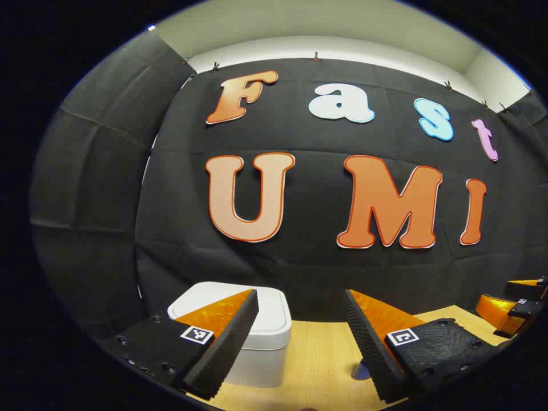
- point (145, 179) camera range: 0.663 m
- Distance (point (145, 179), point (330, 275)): 0.867 m
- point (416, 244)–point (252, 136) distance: 0.755 m
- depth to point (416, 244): 0.481 m
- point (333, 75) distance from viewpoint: 0.608 m
